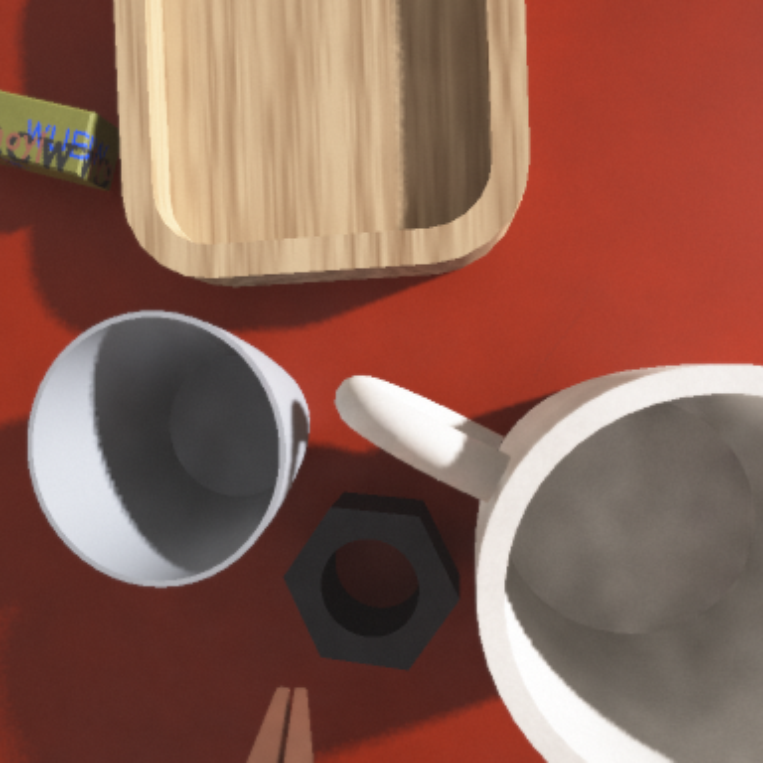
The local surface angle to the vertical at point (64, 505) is 5°.
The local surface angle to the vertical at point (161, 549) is 7°.
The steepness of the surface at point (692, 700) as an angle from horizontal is 87°.
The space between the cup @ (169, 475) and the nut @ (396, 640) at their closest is 1.1cm.
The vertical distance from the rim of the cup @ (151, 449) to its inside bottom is 5.2cm.
